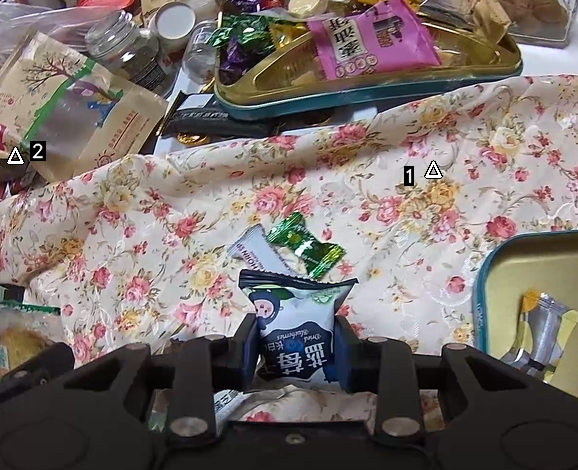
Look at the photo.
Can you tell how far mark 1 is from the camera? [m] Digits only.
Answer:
0.279
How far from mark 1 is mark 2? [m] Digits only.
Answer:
0.422
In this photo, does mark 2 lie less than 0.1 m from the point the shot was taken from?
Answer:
no
